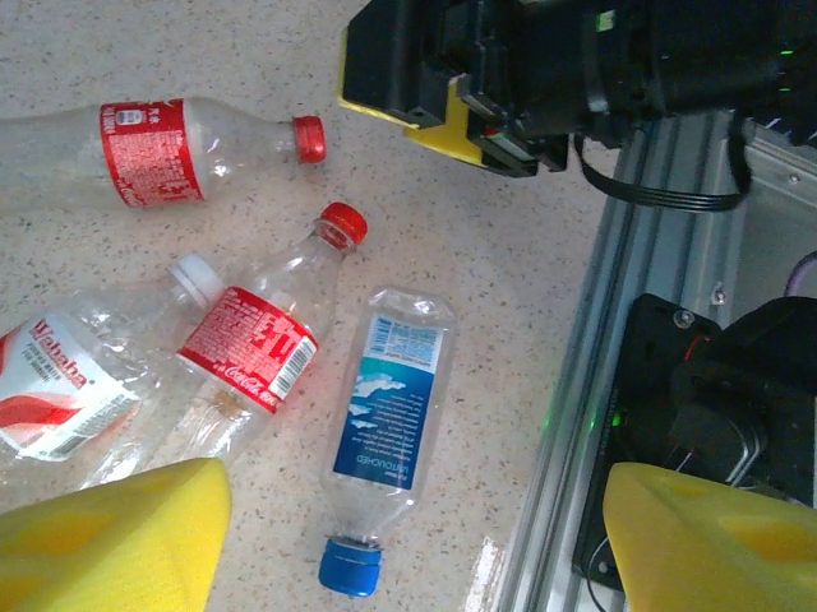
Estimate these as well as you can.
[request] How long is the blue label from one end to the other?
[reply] 8.6 centimeters
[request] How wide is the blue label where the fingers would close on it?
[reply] 3.9 centimeters
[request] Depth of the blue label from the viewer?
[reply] 25.5 centimeters
